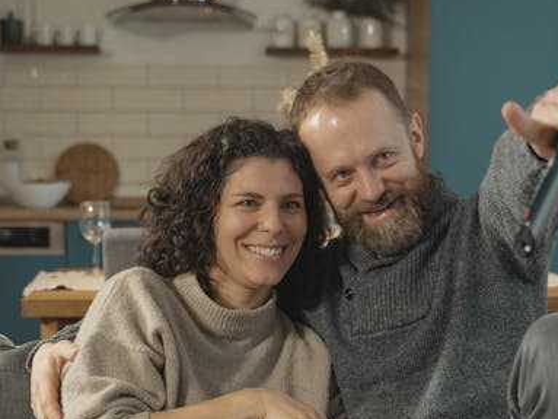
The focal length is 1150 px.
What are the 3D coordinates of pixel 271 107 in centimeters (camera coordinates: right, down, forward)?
(-3, -49, 557)

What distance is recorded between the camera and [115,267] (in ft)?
10.1

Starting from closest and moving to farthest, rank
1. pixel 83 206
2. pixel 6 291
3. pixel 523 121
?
pixel 523 121 → pixel 83 206 → pixel 6 291

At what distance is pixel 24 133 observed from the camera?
18.3 feet

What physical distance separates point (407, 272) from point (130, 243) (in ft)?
4.39

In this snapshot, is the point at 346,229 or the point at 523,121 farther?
the point at 346,229

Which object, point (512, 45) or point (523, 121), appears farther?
point (512, 45)

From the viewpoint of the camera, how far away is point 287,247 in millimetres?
1880

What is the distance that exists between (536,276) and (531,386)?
0.48m

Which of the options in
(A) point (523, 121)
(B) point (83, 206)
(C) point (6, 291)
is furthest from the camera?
(C) point (6, 291)

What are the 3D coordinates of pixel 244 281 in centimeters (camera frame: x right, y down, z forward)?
(-6, 12, 187)

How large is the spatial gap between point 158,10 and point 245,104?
603mm

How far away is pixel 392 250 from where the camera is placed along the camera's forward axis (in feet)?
6.29

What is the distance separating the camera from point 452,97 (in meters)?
5.01

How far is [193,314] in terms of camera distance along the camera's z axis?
6.11 ft

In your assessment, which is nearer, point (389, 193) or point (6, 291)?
point (389, 193)

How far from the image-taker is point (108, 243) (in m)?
3.10

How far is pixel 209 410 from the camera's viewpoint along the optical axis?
1651 mm

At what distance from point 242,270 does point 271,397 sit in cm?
27

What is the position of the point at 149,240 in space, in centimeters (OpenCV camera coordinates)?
(-22, 5, 195)

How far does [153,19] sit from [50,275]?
2237 millimetres

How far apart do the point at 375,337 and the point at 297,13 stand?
390 cm

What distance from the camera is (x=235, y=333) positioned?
1.85 m
